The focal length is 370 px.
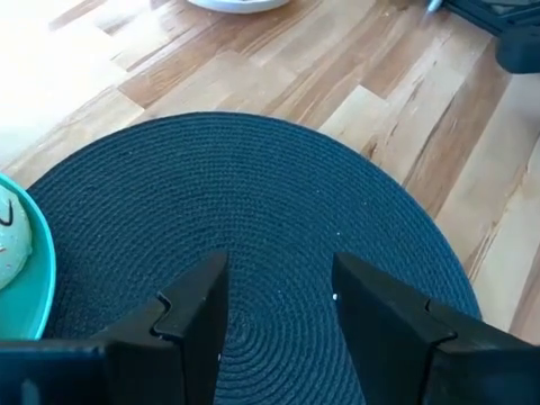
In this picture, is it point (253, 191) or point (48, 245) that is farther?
point (253, 191)

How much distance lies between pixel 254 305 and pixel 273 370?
0.05 m

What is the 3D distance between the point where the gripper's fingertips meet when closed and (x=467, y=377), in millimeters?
62

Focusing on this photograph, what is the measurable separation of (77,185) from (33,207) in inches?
1.90

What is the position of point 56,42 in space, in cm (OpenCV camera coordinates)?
(-21.1, -15.9, 35.0)

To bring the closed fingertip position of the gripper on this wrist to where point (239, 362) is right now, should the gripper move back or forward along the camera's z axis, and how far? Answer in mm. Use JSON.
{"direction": "forward", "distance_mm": 140}

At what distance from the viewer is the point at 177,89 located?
0.35 metres

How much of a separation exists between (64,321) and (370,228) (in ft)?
0.81

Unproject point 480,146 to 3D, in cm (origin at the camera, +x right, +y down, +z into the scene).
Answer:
(22.0, -5.8, 38.8)

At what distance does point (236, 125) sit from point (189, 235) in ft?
0.39

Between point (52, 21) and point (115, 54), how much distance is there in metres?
0.08

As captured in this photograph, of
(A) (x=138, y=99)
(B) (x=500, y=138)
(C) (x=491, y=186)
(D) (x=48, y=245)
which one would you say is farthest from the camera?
(B) (x=500, y=138)

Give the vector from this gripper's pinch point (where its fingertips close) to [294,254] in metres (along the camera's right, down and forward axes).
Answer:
(0.013, 0.022, 0.183)

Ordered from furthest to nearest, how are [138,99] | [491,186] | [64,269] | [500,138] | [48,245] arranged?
[500,138] > [491,186] > [138,99] > [64,269] > [48,245]

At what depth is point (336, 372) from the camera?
0.848 feet

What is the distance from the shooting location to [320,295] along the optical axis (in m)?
0.28

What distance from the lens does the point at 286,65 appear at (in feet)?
1.28

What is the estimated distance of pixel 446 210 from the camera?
342 millimetres

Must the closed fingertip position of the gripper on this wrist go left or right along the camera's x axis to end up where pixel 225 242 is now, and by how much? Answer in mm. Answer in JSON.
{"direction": "left", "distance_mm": 41}

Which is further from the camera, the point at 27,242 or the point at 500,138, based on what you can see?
the point at 500,138

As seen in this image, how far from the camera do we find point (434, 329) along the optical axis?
64 millimetres

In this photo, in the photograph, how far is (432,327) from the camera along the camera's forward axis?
0.06m

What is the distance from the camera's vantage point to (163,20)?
1.276 ft

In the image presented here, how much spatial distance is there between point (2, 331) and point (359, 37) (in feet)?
1.46

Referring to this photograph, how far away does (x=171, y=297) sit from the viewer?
0.235 ft

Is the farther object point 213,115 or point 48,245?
point 213,115

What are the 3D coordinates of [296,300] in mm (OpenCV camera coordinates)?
(20, 75, 277)
